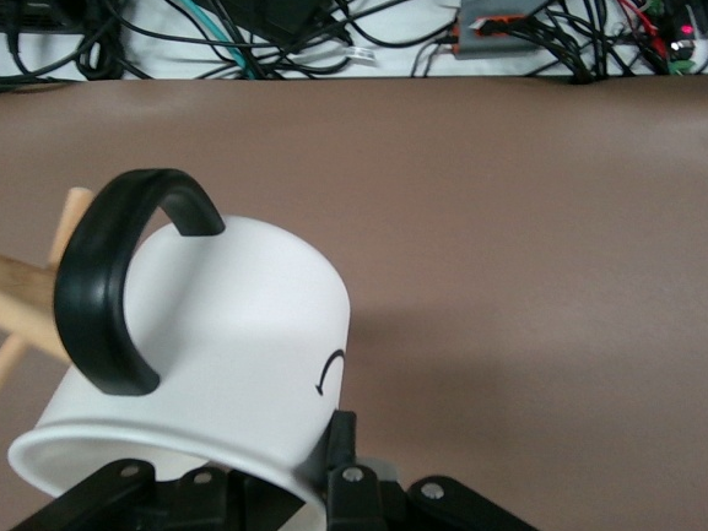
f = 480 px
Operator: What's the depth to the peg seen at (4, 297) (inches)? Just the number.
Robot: 7.0
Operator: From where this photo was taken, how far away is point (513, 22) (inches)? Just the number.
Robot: 19.7
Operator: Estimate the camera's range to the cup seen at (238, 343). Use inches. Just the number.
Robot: 5.6
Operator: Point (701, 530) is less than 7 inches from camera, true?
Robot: No.
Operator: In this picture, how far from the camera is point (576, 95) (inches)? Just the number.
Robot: 20.7
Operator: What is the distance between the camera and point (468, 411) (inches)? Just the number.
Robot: 17.8
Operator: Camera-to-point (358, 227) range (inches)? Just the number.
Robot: 19.1
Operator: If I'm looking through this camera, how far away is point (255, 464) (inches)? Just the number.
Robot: 4.7
